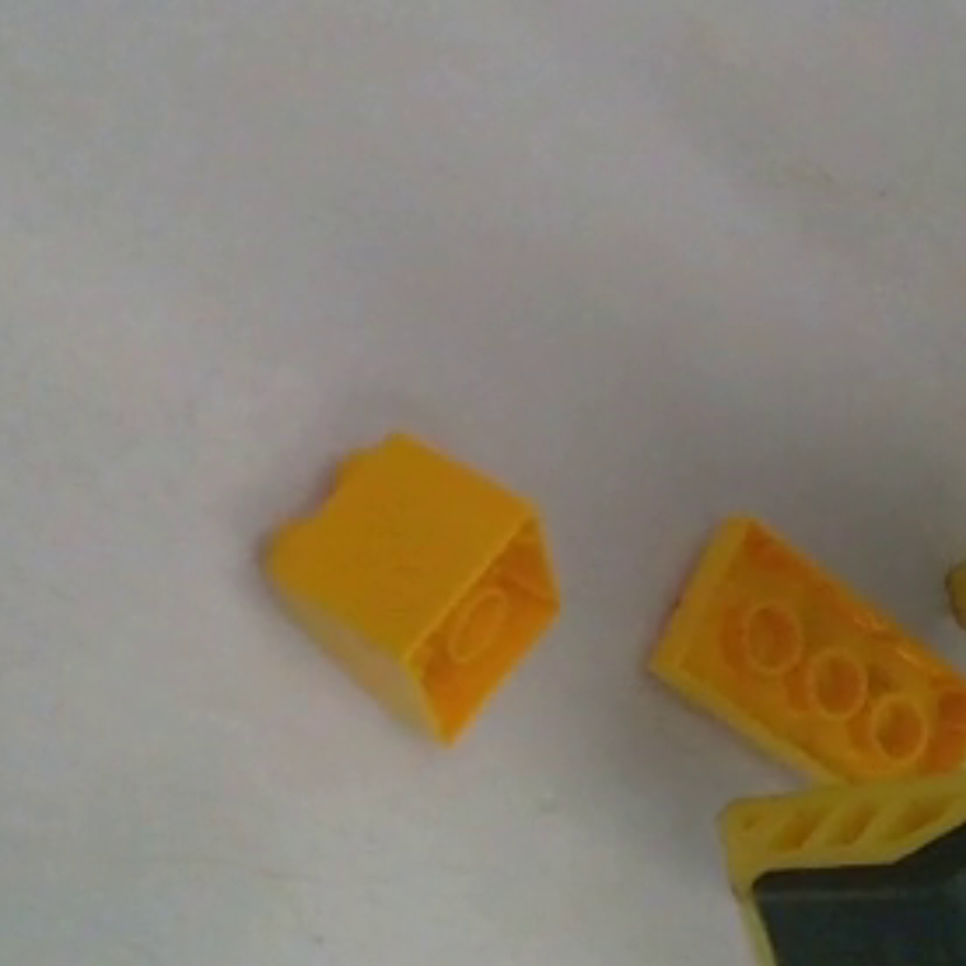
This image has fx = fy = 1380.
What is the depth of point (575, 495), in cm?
24.4
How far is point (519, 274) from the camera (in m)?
0.246
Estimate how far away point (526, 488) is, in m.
0.240
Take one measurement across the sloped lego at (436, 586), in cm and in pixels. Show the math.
Real span ≈ 4.2 cm
Opposite edges: (333, 488), (518, 664)
Span in the image = √((518 − 333)² + (664 − 488)²) = 255 px
